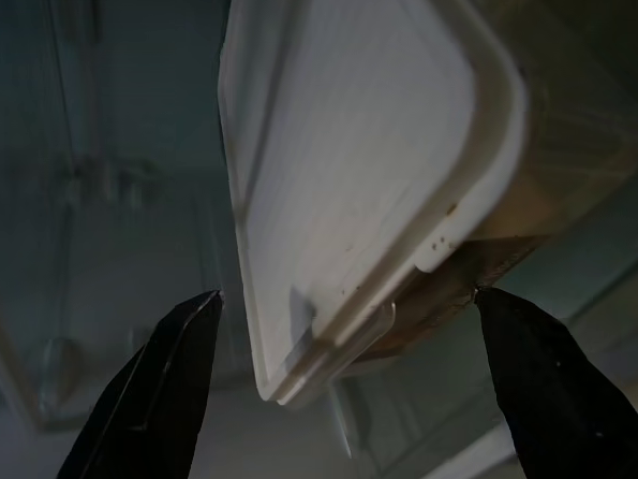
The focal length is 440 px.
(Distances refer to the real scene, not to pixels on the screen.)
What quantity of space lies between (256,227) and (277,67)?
0.085 m

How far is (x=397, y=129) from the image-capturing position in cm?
10.3

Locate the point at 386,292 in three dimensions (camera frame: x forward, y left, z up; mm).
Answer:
(116, -18, -14)

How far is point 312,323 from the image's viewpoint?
0.149m

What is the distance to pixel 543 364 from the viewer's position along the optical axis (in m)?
0.081

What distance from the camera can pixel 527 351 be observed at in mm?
87

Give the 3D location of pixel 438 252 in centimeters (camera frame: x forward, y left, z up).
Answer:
(9.9, -2.7, -0.3)

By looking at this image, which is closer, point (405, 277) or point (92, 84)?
point (405, 277)

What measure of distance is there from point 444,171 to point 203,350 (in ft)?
0.209

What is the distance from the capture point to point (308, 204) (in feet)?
0.532

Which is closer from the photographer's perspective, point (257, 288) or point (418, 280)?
point (418, 280)

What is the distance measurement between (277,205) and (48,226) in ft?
0.971

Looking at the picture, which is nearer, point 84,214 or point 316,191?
point 316,191

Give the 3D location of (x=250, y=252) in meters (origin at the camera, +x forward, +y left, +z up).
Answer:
(0.248, 0.040, -0.007)

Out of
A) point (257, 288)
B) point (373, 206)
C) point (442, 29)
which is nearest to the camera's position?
point (442, 29)

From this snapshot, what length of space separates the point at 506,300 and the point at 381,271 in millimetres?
30

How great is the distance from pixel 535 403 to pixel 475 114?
55mm

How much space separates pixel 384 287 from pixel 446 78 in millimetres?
54

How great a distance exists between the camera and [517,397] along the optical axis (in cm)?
9.1

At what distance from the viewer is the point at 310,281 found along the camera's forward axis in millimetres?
155

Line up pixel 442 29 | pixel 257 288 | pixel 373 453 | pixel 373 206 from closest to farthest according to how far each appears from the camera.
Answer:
pixel 442 29, pixel 373 206, pixel 257 288, pixel 373 453

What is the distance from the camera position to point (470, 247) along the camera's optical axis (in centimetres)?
10.0

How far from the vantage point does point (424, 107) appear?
9.2 cm
